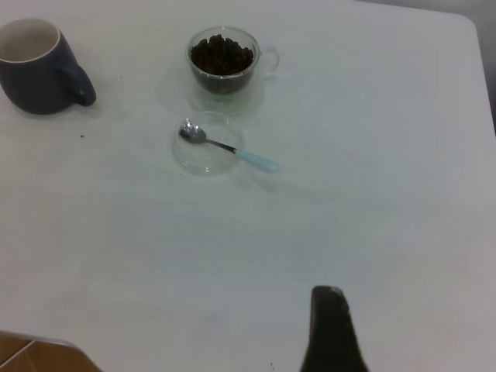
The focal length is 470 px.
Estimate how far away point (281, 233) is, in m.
0.51
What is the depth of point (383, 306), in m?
0.47
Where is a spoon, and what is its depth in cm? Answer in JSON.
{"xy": [190, 132], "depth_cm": 57.0}
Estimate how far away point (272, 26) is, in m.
0.67
